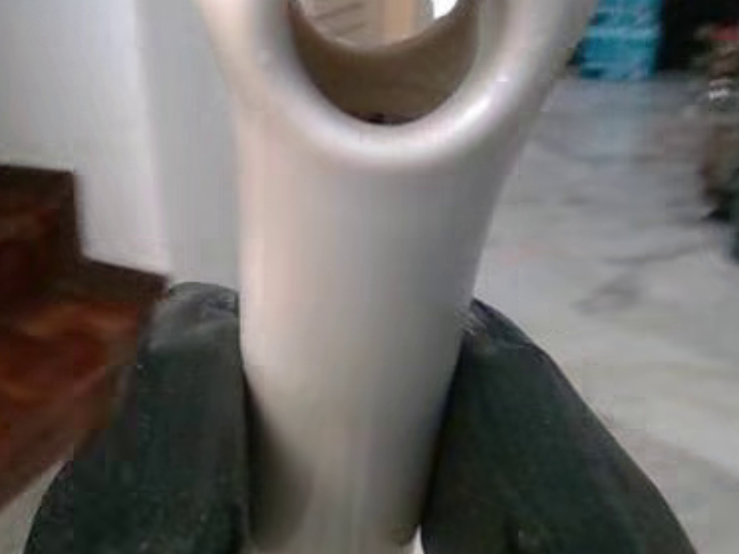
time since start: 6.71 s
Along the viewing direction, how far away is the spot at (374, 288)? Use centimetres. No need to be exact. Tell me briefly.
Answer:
Depth: 7 centimeters.
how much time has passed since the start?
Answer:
6.71 s
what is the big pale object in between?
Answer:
two dark gripper fingers
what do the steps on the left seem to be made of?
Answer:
dark reddish wood, by the look of it
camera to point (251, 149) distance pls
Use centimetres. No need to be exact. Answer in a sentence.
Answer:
It's 7 centimeters away.
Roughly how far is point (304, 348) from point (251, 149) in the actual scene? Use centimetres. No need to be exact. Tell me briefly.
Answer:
Around 2 centimeters.
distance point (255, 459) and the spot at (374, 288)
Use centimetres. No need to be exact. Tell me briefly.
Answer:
About 3 centimeters.
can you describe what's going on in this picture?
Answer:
a smooth, pale object with a rounded opening at the top fills the middle of the view, with a dark gripper finger on each side of it. behind it there's a pale floor, a white wall and some reddish-brown steps on the left. the background is pretty blurry.
